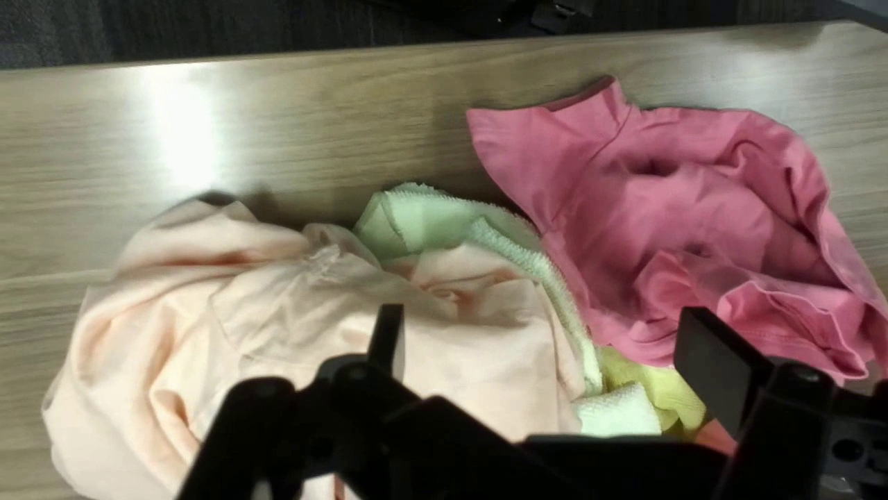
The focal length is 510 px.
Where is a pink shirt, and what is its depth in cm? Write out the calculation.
Pixel: (666, 215)
Edge pixels: (665, 366), (690, 108)
Span in the image = √((690 − 665)² + (366 − 108)²) = 259 px
True span ≈ 15.2 cm
Depth = focal length × true span ÷ span in the image = 510 × 15.2 ÷ 259 = 29.9 cm
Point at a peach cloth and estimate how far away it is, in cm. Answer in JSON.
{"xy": [291, 305], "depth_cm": 22.0}
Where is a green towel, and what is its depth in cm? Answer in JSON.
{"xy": [429, 219], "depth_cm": 27.5}
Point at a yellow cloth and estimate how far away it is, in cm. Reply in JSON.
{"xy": [669, 389], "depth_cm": 31.9}
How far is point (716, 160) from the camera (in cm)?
31.2
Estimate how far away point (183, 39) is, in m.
0.923
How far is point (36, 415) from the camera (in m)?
0.310
